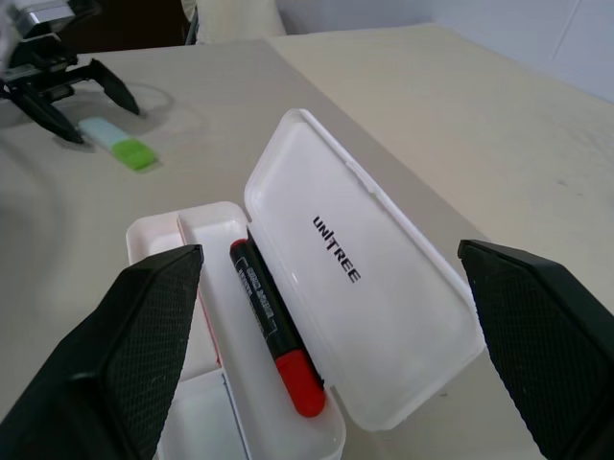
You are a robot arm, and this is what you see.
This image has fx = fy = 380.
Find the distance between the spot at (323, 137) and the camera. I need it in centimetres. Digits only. 22.6
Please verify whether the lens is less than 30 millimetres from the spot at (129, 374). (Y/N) N
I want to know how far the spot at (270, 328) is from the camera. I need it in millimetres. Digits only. 216
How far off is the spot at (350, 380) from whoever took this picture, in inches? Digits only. 7.3
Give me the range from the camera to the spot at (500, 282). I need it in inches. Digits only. 3.2
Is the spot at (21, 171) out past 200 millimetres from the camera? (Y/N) Y
